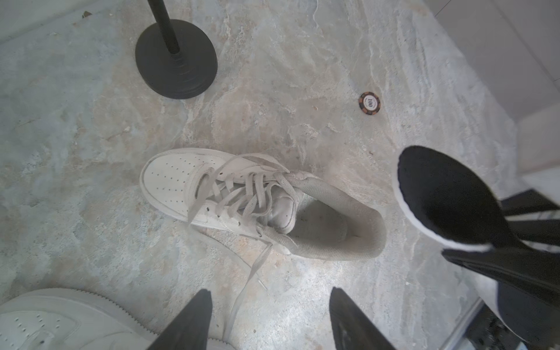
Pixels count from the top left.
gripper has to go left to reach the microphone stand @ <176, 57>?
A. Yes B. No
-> A. Yes
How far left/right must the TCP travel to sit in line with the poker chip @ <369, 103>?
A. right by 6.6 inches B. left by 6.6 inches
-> A. right by 6.6 inches
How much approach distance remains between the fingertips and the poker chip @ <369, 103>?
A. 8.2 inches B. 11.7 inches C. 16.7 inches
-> B. 11.7 inches
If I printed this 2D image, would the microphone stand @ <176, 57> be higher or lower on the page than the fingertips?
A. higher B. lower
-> A. higher
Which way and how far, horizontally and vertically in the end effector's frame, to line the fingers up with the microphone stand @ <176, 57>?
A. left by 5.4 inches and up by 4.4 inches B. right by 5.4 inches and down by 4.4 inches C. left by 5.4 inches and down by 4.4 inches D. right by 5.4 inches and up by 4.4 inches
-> A. left by 5.4 inches and up by 4.4 inches
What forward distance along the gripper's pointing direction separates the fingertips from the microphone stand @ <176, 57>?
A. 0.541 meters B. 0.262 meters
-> B. 0.262 meters
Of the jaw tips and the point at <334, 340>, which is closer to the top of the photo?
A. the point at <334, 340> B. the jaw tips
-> B. the jaw tips
